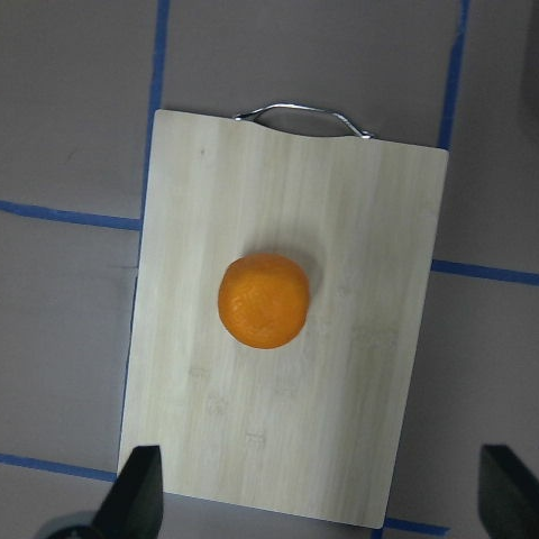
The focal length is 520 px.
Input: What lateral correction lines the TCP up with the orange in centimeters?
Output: left 2.2
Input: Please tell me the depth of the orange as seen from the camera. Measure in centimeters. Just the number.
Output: 37.1
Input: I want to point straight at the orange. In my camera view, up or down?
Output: up
